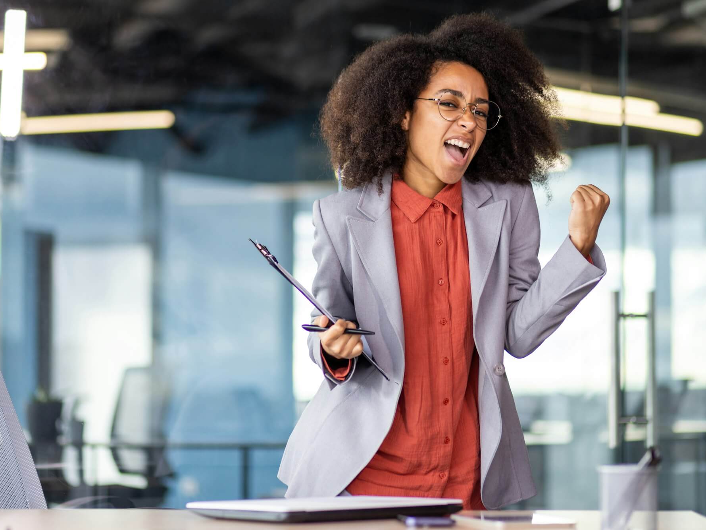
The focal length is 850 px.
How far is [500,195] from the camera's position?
1.79 m

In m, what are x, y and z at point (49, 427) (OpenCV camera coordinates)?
(-1.42, 0.76, 3.96)

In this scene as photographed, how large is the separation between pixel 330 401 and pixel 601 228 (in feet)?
9.46

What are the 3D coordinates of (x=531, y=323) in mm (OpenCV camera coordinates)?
(344, 112, 1630)

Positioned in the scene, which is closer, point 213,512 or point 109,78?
point 213,512

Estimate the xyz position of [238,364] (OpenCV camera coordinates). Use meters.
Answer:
(-0.59, 0.51, 4.37)

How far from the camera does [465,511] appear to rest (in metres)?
1.23

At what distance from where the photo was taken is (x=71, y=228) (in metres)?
4.11

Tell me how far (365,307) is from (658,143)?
2758mm

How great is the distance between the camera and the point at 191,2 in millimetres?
4391

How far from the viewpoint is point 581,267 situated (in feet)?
4.96

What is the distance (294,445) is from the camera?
168cm

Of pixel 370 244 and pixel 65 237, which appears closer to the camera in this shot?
pixel 370 244

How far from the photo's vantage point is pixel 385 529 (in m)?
1.09

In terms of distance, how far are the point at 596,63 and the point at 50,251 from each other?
2.87 metres

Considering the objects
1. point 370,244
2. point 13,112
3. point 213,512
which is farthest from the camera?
point 13,112

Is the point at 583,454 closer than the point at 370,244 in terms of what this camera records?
No

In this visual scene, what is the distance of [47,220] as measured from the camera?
4048 mm

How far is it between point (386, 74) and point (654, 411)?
2.16m

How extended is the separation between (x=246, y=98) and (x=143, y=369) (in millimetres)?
1505

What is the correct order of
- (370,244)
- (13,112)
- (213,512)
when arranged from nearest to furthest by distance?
1. (213,512)
2. (370,244)
3. (13,112)

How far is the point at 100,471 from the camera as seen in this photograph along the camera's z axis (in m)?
4.02

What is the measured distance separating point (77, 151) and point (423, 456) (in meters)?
3.06
